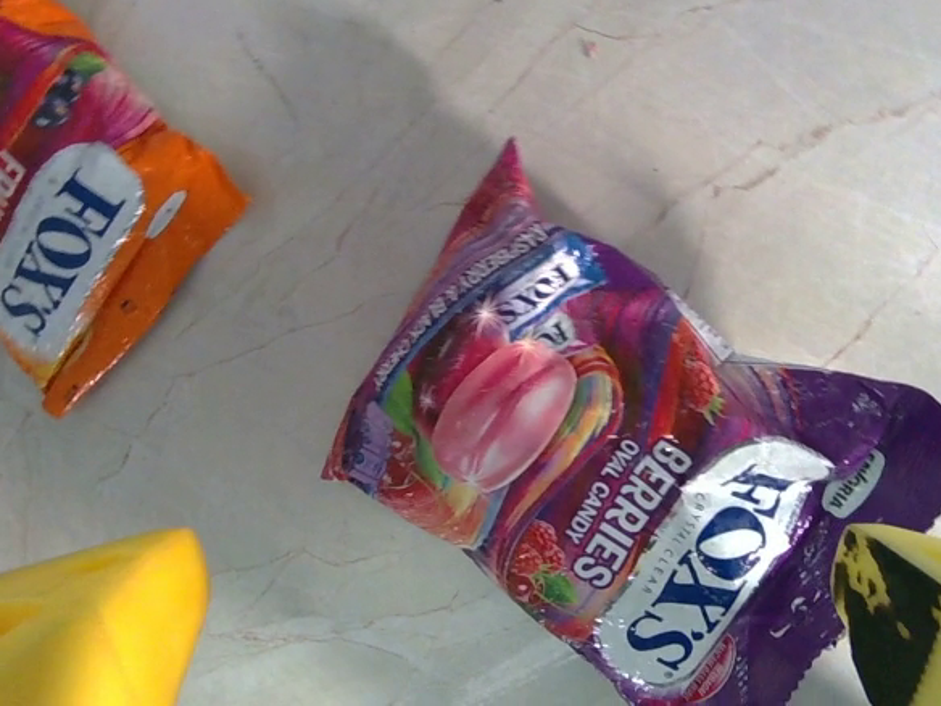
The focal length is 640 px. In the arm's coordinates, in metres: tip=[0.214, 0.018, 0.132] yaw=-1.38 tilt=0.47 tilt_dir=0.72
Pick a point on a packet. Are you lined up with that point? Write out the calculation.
Packet: at (656, 487)
Where the gripper would land: (595, 424)
Error right in the image ≈ 0.018 m
Error up in the image ≈ -0.018 m
Image right, in the arm's axes = (cos(yaw), sin(yaw)) = (cos(-1.38), sin(-1.38)) = (0.190, -0.982)
Image up, in the arm's axes = (-sin(yaw), cos(yaw)) = (0.982, 0.190)
Move = error right * image right + error up * image up = 0.018 * (0.190, -0.982) + (-0.018) * (0.982, 0.190) = (-0.014, -0.021) m
New position = tip + move = (0.214, 0.018) + (-0.014, -0.021) = (0.200, -0.003) m
Distance to move = sqrt((-0.014)^2 + (-0.021)^2) = 0.025 m
Lined up (within 0.02 m)? 0.025 >= 0.02, so no
